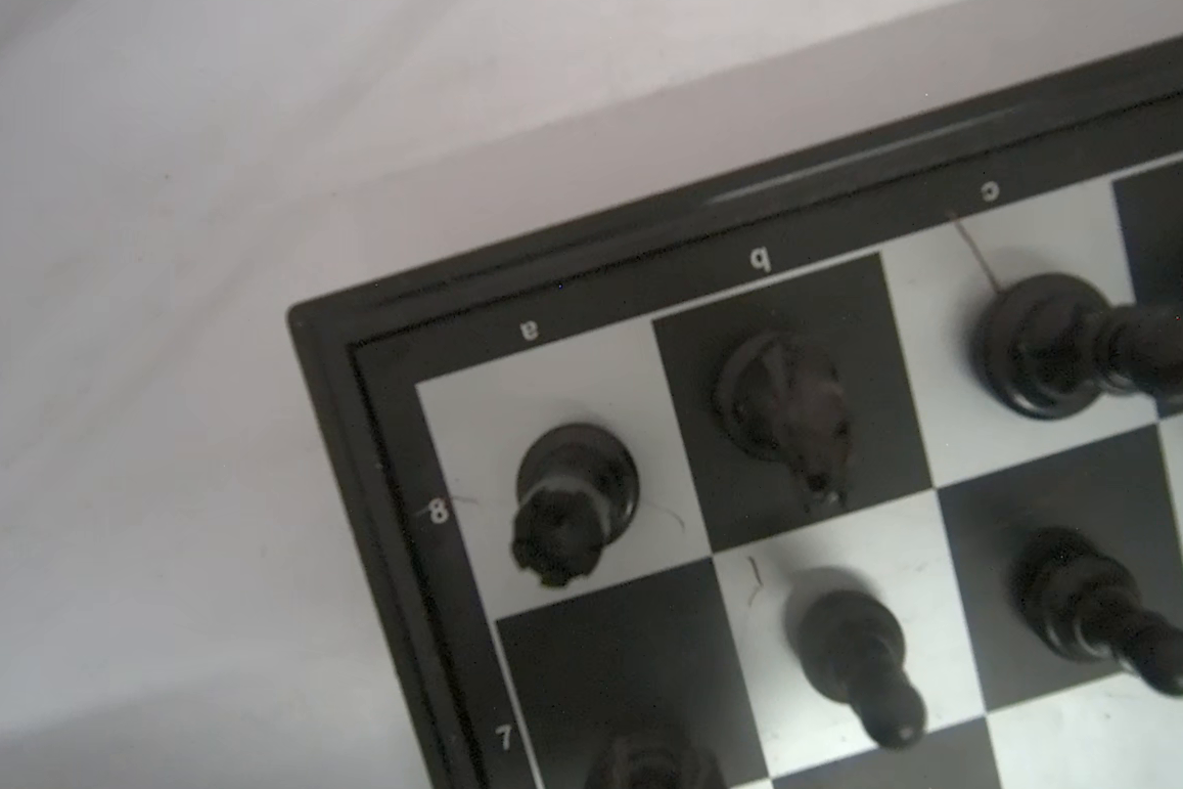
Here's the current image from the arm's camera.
Which half of the photo, left or right, would you crop off to keep the black pawn at (846, 633)?
left

As a diptych made by cutting this image in two, which panel shows the black pawn at (846, 633), right or left?
right

